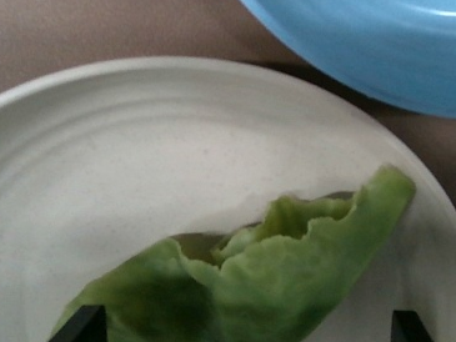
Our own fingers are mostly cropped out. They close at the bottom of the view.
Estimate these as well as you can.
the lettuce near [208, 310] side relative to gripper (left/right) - Left.
